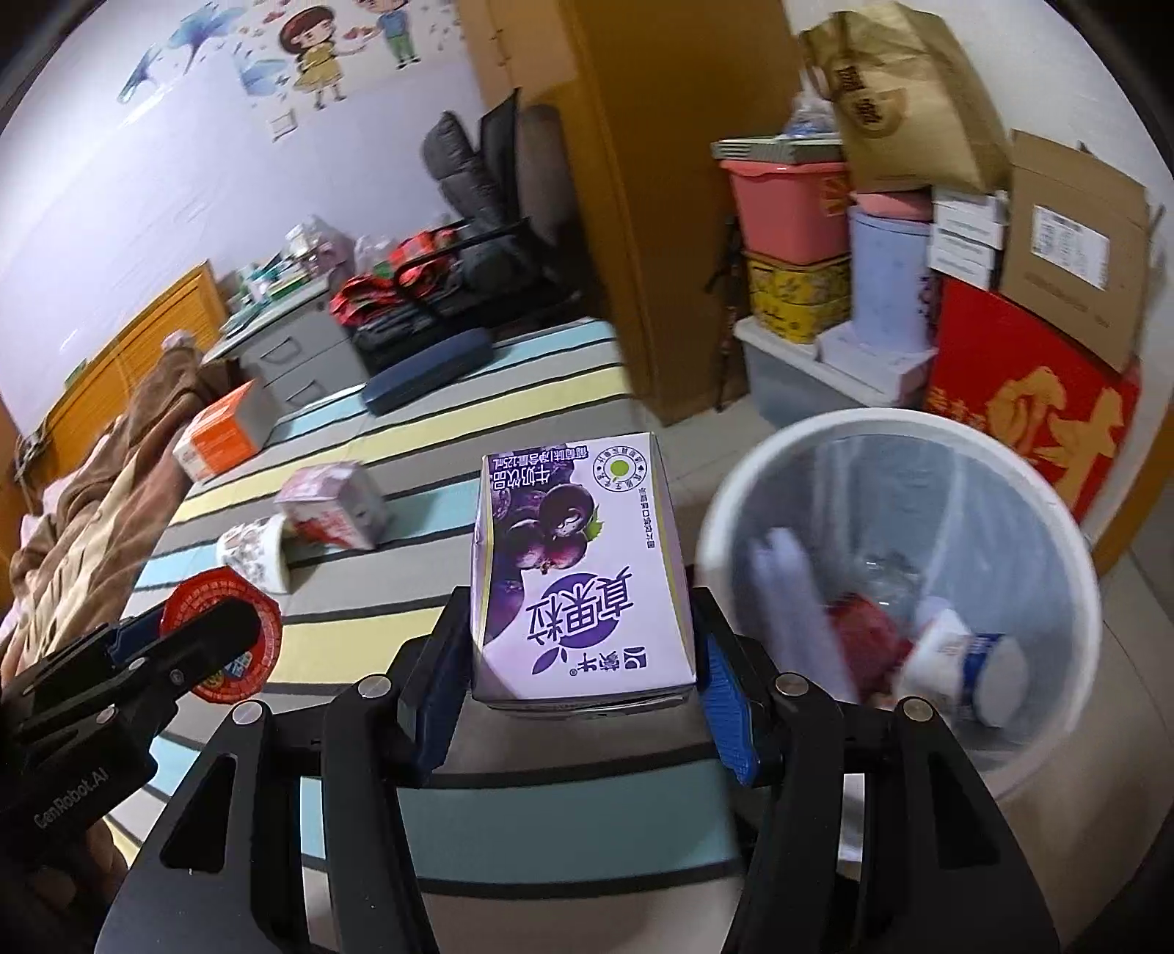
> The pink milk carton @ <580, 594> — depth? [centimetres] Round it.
approximately 10 centimetres
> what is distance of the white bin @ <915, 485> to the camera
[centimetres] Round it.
approximately 25 centimetres
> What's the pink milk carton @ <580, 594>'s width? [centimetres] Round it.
approximately 5 centimetres
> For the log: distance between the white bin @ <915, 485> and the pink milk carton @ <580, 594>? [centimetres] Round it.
approximately 28 centimetres
